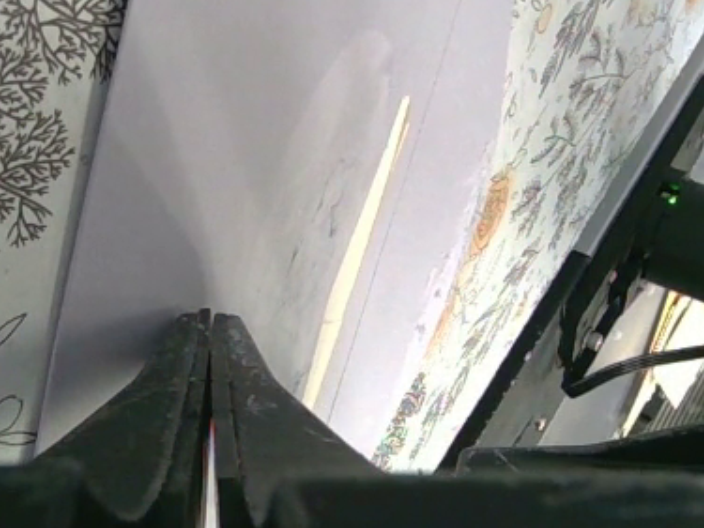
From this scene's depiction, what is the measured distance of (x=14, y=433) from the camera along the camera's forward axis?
0.396 ft

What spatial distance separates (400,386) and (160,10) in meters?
0.18

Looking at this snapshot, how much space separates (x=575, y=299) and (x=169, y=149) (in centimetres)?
33.9

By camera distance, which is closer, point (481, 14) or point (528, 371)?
point (481, 14)

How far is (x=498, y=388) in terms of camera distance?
0.40m

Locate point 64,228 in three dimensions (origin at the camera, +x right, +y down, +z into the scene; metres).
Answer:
(-0.042, -0.005, 0.113)

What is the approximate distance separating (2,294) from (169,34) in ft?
0.15

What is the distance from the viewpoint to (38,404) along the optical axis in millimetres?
123

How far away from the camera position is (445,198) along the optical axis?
239 millimetres

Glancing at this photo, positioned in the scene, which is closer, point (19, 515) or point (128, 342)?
point (19, 515)

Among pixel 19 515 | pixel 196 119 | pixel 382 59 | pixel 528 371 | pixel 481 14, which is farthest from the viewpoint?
pixel 528 371

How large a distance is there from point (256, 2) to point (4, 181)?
5.3 centimetres

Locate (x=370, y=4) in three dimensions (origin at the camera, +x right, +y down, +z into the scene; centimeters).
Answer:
(0.3, -5.2, 16.2)

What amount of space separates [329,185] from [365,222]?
0.03 m

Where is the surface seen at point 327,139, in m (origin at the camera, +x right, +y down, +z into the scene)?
(-0.006, -0.026, 0.168)

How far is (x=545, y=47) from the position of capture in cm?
26.4

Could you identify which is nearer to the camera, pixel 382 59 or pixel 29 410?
pixel 29 410

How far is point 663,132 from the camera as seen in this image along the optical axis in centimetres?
48.0

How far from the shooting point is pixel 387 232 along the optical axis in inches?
8.40

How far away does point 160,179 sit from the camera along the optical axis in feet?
0.42

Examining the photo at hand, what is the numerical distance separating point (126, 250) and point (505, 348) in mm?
268

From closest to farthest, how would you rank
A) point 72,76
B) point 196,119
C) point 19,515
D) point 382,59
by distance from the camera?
point 19,515, point 72,76, point 196,119, point 382,59

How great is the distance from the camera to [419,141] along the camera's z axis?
0.21 m
